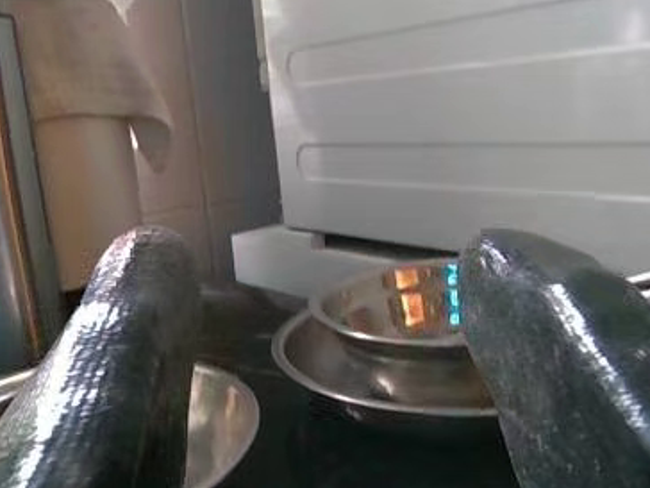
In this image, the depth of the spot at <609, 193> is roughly 44 cm.
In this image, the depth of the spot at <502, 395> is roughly 9 cm.
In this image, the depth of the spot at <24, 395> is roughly 6 cm.
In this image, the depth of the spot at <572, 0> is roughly 44 cm.
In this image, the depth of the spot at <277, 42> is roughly 65 cm.
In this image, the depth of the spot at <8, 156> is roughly 43 cm.
